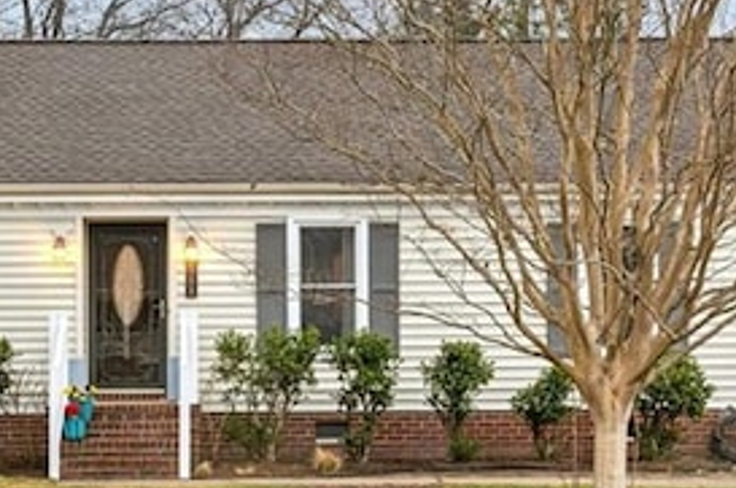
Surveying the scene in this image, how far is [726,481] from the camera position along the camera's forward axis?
14.7 meters

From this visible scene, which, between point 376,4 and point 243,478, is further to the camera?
point 243,478

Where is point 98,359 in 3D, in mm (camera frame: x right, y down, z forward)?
(-3036, 1306, 16705)

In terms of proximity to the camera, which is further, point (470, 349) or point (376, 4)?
point (470, 349)

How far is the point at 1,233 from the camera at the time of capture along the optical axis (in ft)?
53.5

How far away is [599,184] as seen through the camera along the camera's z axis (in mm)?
10065

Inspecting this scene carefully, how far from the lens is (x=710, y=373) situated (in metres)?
17.0

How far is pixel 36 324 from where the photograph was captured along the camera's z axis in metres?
16.4

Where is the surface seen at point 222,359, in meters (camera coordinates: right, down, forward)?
(-1.56, 1.24, 15.98)

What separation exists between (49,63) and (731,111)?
464 inches

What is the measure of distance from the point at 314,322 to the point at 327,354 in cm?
46

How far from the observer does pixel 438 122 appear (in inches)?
389

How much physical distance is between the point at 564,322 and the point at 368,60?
7.14ft

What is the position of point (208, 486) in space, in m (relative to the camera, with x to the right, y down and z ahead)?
(-1.47, 2.24, 13.81)

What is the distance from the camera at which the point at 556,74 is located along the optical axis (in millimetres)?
9582

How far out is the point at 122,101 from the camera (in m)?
18.1

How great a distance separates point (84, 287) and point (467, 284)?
4.26 metres

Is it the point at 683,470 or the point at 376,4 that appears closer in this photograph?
the point at 376,4

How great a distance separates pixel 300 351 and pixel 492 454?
2.49 metres

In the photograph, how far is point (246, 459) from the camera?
1586 cm

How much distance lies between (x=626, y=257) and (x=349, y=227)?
652cm
